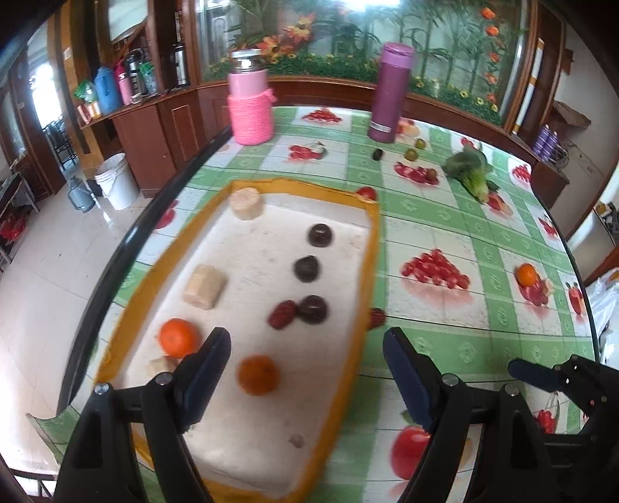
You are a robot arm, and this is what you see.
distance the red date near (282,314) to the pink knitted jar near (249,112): 343 mm
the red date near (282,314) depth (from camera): 196 mm
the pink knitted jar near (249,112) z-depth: 337 mm
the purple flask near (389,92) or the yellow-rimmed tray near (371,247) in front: the yellow-rimmed tray
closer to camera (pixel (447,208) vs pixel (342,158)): pixel (447,208)
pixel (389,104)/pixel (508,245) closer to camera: pixel (508,245)
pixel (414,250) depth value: 261 mm
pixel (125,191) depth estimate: 1322 mm
